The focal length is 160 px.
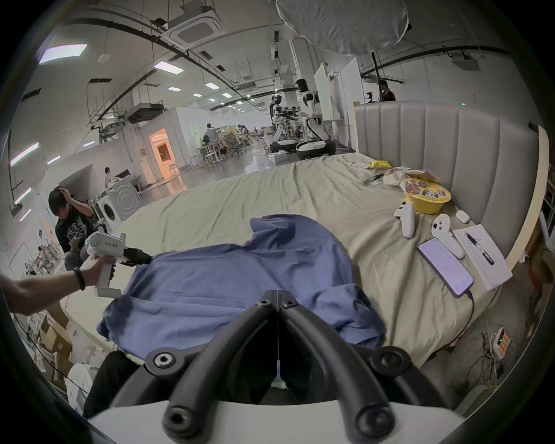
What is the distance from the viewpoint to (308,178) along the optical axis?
30.06 inches

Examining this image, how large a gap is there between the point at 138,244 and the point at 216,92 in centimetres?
793.9

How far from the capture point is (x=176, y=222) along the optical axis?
662mm

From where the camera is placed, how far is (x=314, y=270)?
0.317 m

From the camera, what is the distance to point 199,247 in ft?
1.487

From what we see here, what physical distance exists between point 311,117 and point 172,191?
3858 millimetres

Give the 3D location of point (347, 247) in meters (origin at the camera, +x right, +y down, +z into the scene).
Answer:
(0.162, 0.058, 0.357)

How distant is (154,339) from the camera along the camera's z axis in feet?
0.644

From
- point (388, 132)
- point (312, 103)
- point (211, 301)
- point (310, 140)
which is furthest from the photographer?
point (310, 140)

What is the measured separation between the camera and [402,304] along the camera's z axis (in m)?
0.208

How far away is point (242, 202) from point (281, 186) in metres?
0.195

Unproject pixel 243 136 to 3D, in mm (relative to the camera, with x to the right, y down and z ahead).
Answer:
(-1420, -3550, 6081)

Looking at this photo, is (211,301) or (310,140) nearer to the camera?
(211,301)

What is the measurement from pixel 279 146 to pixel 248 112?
407.4cm

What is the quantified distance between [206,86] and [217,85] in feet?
1.597

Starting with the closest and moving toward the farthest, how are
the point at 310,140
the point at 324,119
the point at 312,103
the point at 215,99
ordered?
the point at 312,103, the point at 310,140, the point at 324,119, the point at 215,99

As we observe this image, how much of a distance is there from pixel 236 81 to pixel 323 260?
8389 mm

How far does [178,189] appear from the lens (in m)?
3.897

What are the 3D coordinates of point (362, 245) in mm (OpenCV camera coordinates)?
(195, 55, 345)

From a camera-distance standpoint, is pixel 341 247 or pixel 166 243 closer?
pixel 341 247

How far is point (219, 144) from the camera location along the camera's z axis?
18.199 feet

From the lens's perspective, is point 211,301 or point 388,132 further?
point 388,132

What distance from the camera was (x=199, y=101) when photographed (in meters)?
5.530
